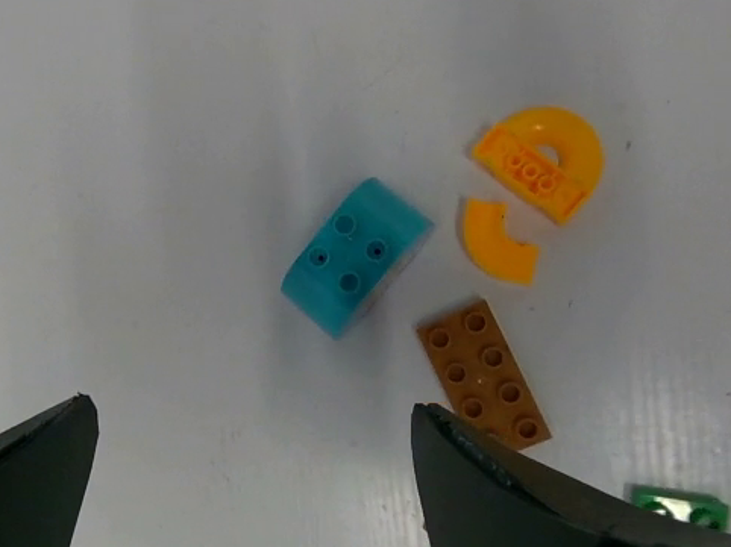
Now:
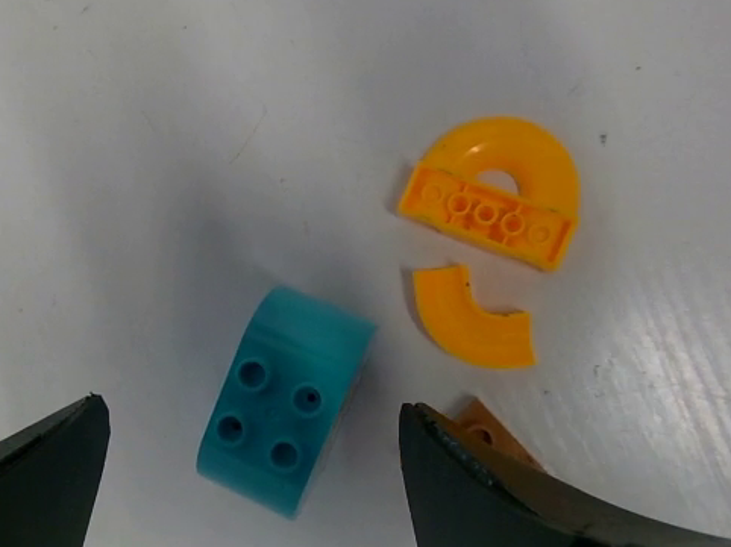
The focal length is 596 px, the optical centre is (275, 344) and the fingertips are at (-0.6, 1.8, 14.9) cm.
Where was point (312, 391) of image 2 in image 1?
[380, 246]
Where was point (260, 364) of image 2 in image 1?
[351, 219]
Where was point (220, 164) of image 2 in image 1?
[354, 86]
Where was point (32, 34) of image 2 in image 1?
out of view
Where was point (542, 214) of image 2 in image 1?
[568, 183]
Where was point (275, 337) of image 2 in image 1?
[363, 208]
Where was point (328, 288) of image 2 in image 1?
[406, 191]
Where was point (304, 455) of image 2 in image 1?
[361, 286]
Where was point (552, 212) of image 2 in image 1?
[576, 184]
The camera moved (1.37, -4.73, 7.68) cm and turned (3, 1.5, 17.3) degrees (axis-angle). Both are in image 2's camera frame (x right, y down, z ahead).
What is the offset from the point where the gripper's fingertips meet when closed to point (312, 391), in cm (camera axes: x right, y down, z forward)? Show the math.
Same point in image 1: (380, 246)
Lens distortion: small
Without the rotation = (380, 246) rotated by (-3, -1.5, -17.3) degrees = (335, 254)
Shift in y = 254 - 391 = -137 px
Pixels from centre = 254 - 344 = -90 px
Depth = (focal length × move down - pixels from centre × move ahead) / shift = (596 × (-4.73) - (-90) × 7.68) / (-137) = (-2819.08 - (-691.2)) / (-137) = -2127.88 / (-137) = 15.5 cm
Right of the camera = (x - centre x) × depth / focal length = (312 - 275) × 15.5 / 596 = 1.0 cm
Down from the camera = (y - centre y) × depth / focal length = (391 - 344) × 15.5 / 596 = 1.2 cm
Offset = (right, down, depth) - fingertips = (1.0, 1.2, 15.5) - (-0.6, 1.8, 14.9) = (1.6, -0.6, 0.6) cm
Between the fingers? maybe
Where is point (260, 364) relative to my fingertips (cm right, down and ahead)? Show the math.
Same point in image 1: (351, 219)
Lens distortion: small
Without the rotation = (351, 219) rotated by (-3, -1.5, -17.3) degrees = (299, 237)
Shift in y = 237 - 364 = -127 px
Pixels from centre = 237 - 344 = -107 px
Depth = (focal length × move down - pixels from centre × move ahead) / shift = (596 × (-4.73) - (-107) × 7.68) / (-127) = (-2819.08 - (-821.76)) / (-127) = -1997.32 / (-127) = 15.7 cm
Right of the camera = (x - centre x) × depth / focal length = (260 - 275) × 15.7 / 596 = -0.4 cm
Down from the camera = (y - centre y) × depth / focal length = (364 - 344) × 15.7 / 596 = 0.5 cm
Offset = (right, down, depth) - fingertips = (-0.4, 0.5, 15.7) - (-0.6, 1.8, 14.9) = (0.2, -1.3, 0.8) cm
Between the fingers? maybe
